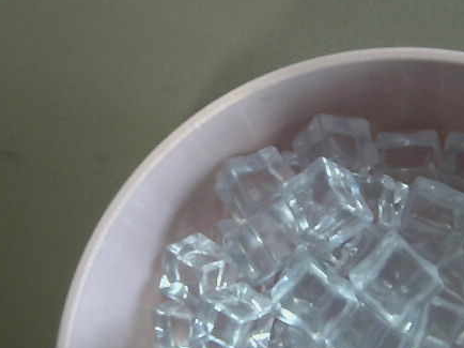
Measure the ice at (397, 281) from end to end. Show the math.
True size: about 2.6 cm
Opposite edges: (370, 254), (422, 306)
Size in the image = sqrt((422 - 370)^2 + (306 - 254)^2) = 74 px
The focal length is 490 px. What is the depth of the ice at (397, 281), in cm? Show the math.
Distance from the camera = focal length * true size / size in the image = 490 * 2.6 / 74 = 17.2 cm
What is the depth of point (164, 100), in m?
0.246
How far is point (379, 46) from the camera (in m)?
0.238
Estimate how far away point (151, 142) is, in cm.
24.7
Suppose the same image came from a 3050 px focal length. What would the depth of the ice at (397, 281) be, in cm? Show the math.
Distance from the camera = focal length * true size / size in the image = 3050 * 2.6 / 74 = 107.2 cm
